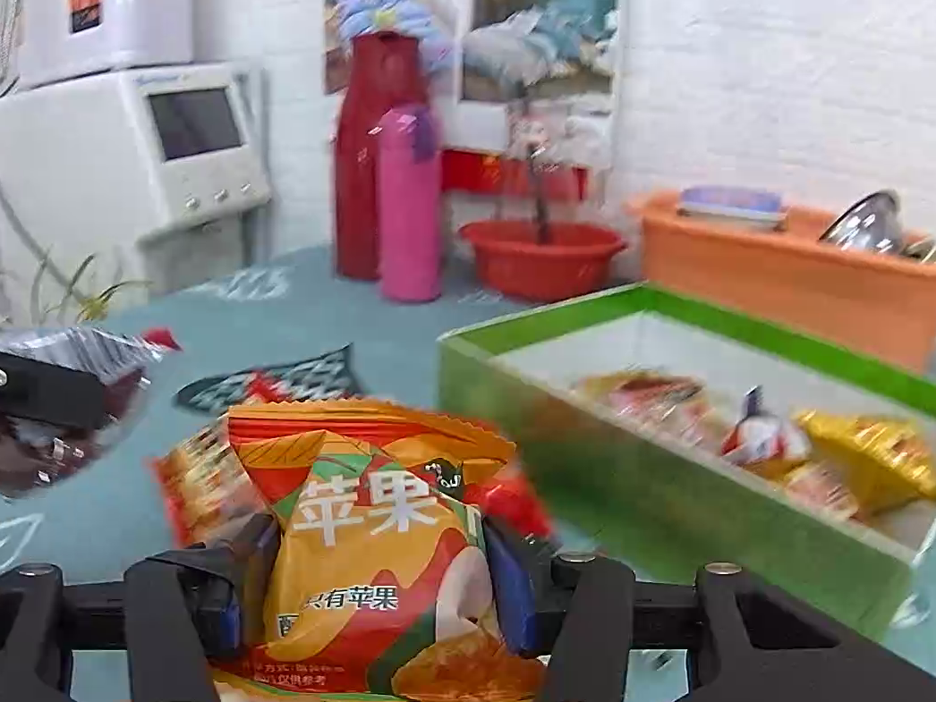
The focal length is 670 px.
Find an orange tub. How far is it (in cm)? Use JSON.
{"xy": [796, 273], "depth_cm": 43.5}
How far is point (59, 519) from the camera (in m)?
0.331
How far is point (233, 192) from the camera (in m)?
0.883
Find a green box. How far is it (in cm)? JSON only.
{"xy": [671, 499], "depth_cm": 26.0}
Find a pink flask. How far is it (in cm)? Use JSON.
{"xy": [407, 203], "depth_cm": 64.0}
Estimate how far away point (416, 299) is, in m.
0.676
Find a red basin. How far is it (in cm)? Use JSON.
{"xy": [541, 258], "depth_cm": 63.5}
